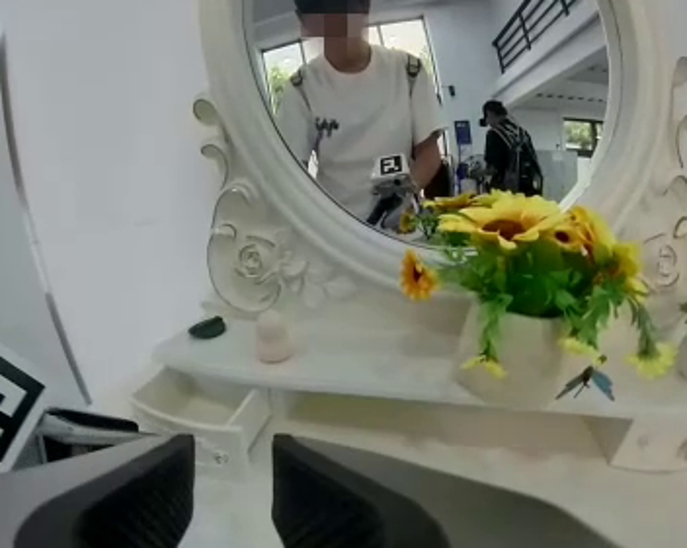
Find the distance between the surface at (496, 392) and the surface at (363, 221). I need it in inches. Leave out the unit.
8.6

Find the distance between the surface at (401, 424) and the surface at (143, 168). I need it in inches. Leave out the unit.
24.4

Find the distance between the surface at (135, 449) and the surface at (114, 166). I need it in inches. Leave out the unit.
26.2

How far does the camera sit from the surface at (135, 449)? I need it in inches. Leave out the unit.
2.7

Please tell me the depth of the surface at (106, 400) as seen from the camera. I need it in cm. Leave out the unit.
32.4

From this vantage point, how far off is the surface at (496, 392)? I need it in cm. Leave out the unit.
24.3

